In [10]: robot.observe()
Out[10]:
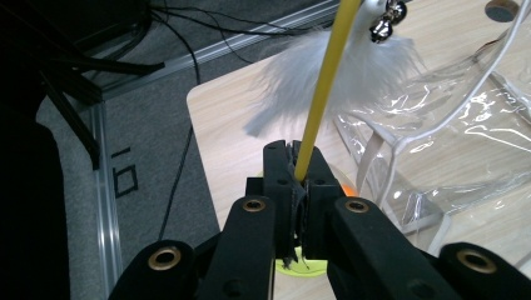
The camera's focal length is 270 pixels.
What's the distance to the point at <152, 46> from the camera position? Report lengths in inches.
55.4 in
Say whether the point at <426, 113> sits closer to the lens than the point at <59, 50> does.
yes
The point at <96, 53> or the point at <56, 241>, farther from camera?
the point at <96, 53>
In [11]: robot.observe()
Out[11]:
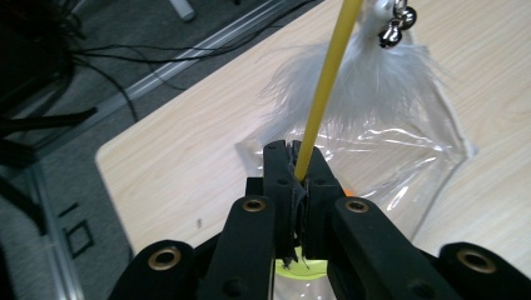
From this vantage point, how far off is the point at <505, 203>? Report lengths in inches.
14.6 in
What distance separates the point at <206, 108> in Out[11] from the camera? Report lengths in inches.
18.9 in
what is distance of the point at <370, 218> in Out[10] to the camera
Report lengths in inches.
2.8 in
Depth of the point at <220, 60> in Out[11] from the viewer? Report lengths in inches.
50.0 in
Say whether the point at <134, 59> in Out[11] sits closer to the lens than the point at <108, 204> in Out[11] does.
no
